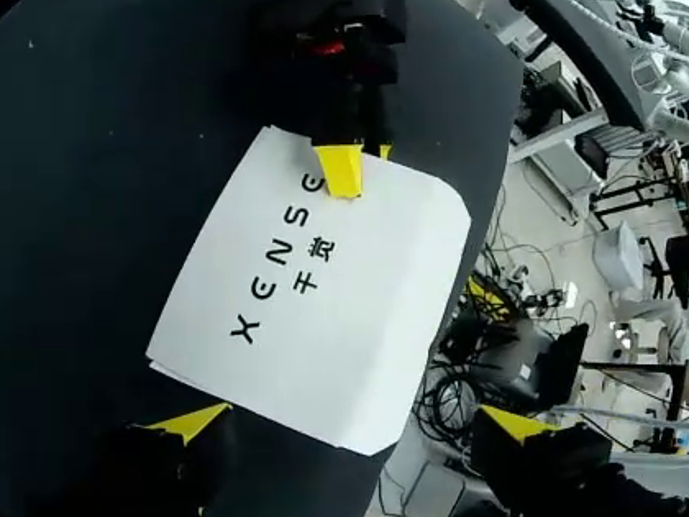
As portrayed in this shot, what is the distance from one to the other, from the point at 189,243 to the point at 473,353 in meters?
1.10

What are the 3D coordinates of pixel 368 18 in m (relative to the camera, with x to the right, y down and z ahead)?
(0.013, -0.152, 0.181)

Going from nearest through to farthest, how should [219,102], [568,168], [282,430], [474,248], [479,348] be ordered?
1. [282,430]
2. [219,102]
3. [474,248]
4. [479,348]
5. [568,168]

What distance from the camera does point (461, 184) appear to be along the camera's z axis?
1.226 ft

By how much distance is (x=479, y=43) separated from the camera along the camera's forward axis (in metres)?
0.46

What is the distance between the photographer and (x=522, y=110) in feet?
5.08

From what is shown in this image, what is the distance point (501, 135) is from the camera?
0.43 m

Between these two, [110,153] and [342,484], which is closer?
[110,153]

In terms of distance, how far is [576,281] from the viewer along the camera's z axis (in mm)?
1684

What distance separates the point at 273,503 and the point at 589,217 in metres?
2.38

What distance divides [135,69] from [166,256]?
0.638ft

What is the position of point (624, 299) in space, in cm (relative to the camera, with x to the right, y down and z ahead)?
(197.7, 24.4, 185.5)

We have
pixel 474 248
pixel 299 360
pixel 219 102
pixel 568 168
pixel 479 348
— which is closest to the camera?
pixel 299 360

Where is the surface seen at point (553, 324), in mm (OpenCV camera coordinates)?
(1084, 322, 1539)

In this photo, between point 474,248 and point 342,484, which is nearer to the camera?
point 342,484

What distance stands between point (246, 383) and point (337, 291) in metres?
0.08

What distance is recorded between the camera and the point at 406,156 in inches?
13.74

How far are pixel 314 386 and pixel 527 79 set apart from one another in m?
2.11

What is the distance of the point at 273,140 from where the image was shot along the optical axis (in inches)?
9.84

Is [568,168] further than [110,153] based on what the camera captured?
Yes

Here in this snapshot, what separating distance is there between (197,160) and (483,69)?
0.43 metres

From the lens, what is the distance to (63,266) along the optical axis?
211 mm

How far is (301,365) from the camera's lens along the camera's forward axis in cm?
19.4
